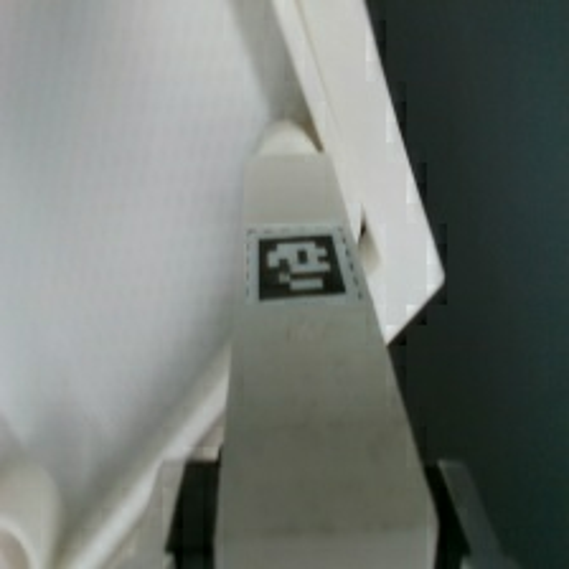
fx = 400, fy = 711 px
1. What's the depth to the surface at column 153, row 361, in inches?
7.9 inches
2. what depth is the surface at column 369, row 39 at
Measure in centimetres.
15.3 centimetres
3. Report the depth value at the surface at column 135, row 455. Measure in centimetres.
20.4 centimetres
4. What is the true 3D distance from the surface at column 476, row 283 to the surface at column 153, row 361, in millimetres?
165 millimetres
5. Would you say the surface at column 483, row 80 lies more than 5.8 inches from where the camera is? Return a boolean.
True
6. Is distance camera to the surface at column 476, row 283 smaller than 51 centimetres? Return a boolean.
True
